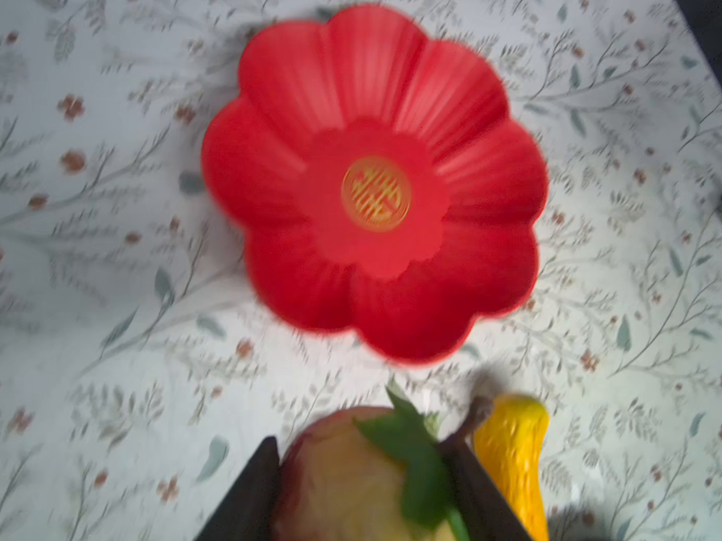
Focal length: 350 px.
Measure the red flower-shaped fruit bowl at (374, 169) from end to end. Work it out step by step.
Actual size ≈ 24.3 cm
Edges: (287, 21), (464, 339)
Size in the image = √((464 − 287)² + (339 − 21)²) = 364 px
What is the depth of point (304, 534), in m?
0.076
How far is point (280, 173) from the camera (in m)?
0.264
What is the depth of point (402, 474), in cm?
8.2
